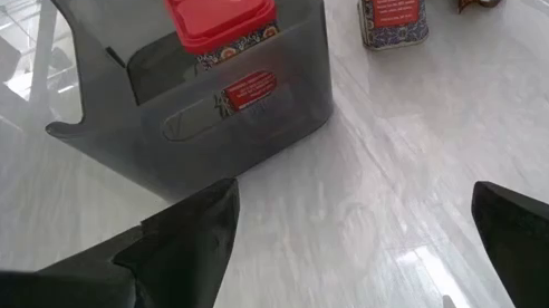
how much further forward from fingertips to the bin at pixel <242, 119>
Something like 3.3 in.

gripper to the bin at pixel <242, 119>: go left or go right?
Left, no doubt.

